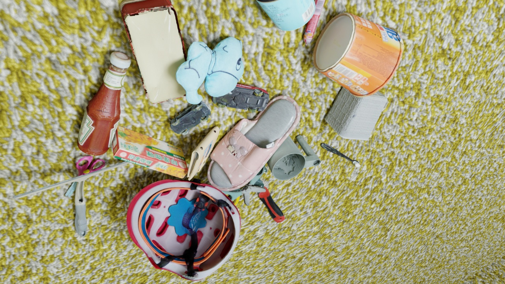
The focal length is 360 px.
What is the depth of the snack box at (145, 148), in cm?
74.9
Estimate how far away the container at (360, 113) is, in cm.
86.1
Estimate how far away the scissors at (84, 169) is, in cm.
77.4
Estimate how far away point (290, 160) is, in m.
0.82
